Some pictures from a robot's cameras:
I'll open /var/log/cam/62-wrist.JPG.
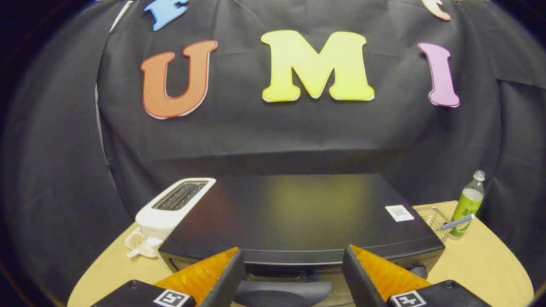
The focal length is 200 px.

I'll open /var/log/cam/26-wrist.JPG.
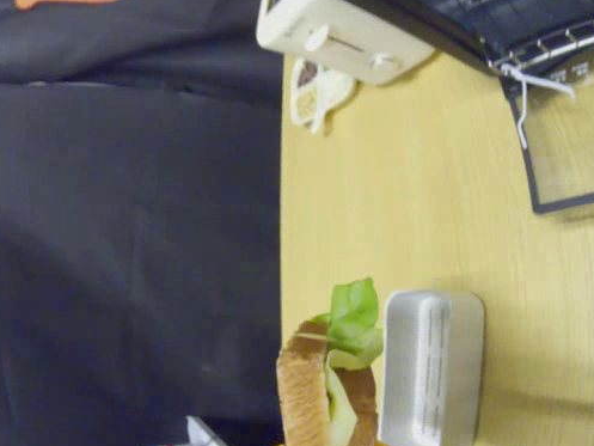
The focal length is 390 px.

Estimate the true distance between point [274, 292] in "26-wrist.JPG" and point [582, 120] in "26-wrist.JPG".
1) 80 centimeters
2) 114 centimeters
1
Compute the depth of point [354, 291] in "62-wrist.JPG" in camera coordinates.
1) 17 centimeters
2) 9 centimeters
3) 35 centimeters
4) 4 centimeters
2
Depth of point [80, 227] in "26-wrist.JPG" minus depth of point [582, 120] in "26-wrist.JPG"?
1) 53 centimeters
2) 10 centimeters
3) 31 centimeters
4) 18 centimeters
1
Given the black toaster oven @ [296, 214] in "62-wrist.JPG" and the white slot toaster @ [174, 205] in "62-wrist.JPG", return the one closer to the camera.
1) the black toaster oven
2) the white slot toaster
1
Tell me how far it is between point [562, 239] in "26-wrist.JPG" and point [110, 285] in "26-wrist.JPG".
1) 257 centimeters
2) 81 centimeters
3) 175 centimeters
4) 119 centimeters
2
